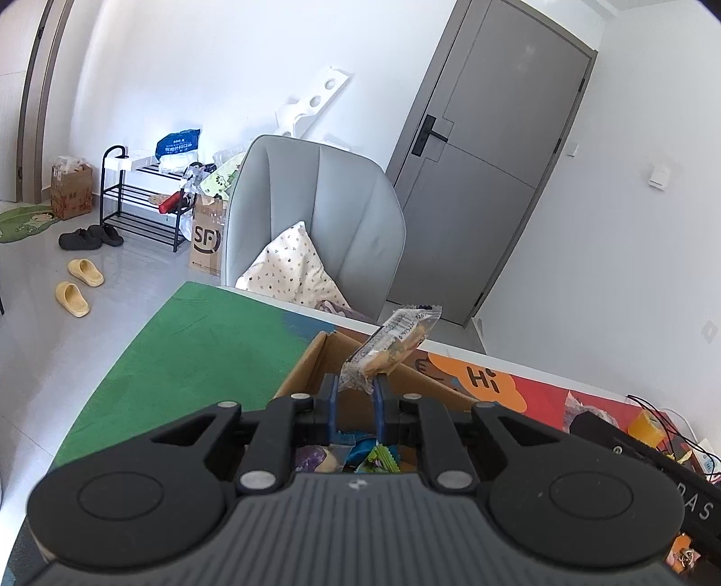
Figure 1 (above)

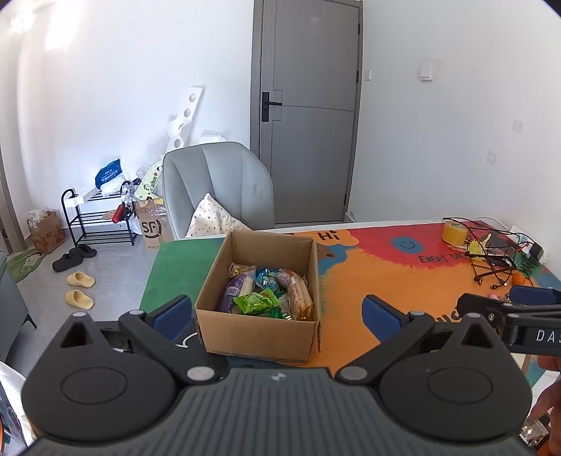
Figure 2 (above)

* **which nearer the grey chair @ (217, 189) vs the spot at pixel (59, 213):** grey chair @ (217, 189)
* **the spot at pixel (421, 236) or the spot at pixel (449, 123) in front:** spot at pixel (421, 236)
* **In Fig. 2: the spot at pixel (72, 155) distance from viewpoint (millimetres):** 1622
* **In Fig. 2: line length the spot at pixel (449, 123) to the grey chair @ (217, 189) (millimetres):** 1143
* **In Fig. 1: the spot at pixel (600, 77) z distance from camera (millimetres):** 1154
